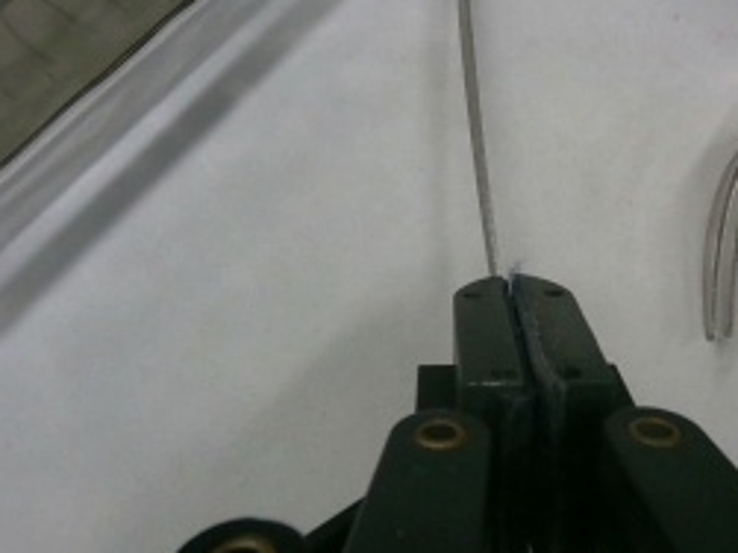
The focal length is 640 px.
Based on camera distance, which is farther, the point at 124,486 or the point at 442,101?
the point at 442,101

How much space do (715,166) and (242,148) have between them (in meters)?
0.101

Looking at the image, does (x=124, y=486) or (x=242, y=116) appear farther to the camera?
(x=242, y=116)

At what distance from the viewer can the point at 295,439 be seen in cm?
11.8

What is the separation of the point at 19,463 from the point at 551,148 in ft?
0.387

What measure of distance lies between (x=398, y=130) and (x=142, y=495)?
86mm

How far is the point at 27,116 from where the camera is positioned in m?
0.134

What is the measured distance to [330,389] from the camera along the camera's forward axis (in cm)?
12.1

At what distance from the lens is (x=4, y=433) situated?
12.3 centimetres

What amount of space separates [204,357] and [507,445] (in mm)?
69

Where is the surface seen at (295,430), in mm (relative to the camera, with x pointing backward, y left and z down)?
(-119, 13, 28)

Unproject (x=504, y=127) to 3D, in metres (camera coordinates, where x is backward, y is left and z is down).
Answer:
(-0.136, -0.029, -0.032)

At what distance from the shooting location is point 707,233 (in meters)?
0.124

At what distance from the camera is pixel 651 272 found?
0.402 feet

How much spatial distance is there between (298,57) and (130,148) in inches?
1.60

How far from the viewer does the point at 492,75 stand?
0.461 ft

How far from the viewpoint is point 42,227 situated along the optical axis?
0.447 feet

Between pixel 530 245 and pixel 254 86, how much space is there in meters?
0.069

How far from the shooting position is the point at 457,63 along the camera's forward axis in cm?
14.2

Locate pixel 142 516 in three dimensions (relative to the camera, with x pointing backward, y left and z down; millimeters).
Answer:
(-116, 39, 42)
